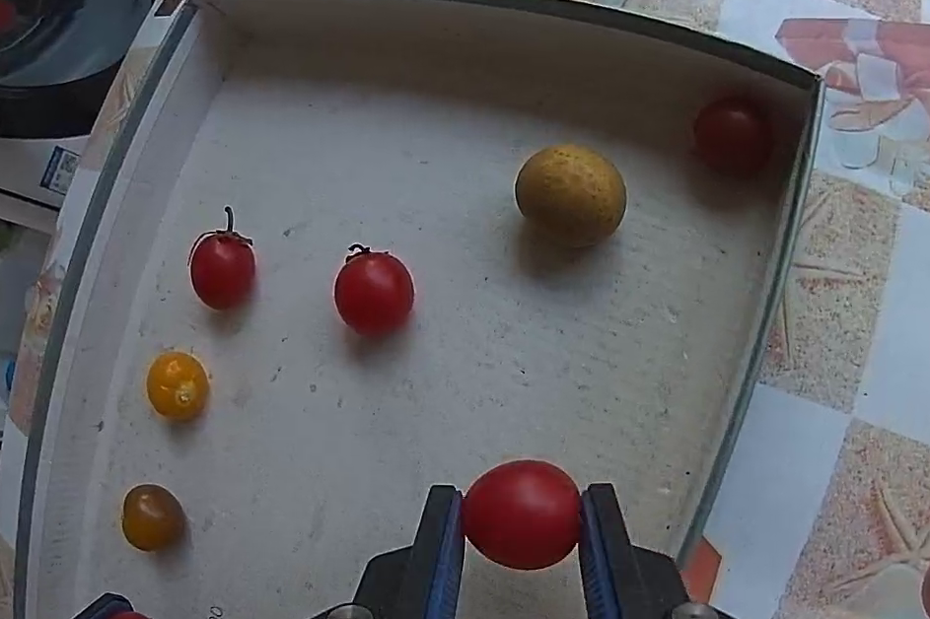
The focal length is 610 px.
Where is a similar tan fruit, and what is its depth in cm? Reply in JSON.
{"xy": [568, 188], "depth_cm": 13.9}
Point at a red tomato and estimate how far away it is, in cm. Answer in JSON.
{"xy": [519, 509], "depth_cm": 11.4}
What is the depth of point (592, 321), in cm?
15.9
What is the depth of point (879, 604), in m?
0.14
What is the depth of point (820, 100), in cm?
11.8
